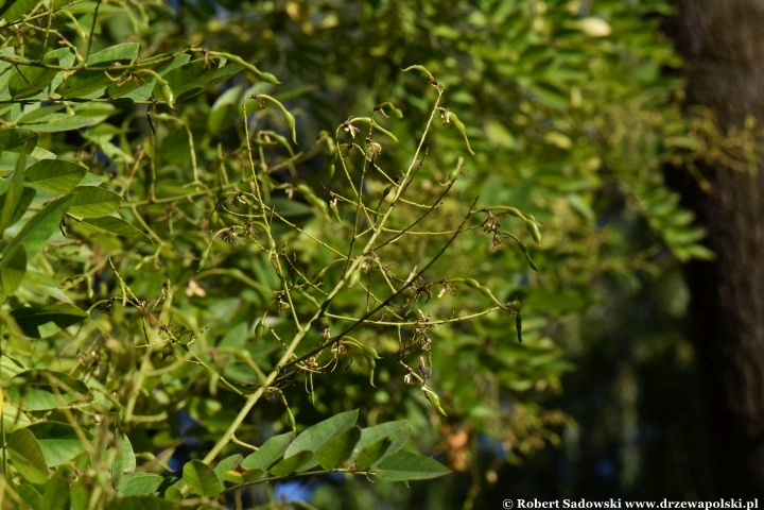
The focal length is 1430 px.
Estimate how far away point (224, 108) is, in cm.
85.4
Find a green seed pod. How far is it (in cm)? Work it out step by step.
Location: (283, 113)
Endpoints: (262, 73), (296, 142)
Size in pixels = √((296 − 262)² + (142 − 73)²) = 77 px
True size ≈ 3.4 cm
Distance = focal length × true size ÷ size in pixels = 1430 × 3.4 ÷ 77 = 63.1 cm
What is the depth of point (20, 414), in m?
0.657
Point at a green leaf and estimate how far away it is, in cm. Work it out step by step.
Location: (75, 118)
Endpoints: (29, 126), (116, 107)
Size in pixels = √((116 − 29)² + (126 − 107)²) = 89 px
True size ≈ 4.4 cm
Distance = focal length × true size ÷ size in pixels = 1430 × 4.4 ÷ 89 = 70.7 cm
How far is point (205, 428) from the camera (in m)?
0.815
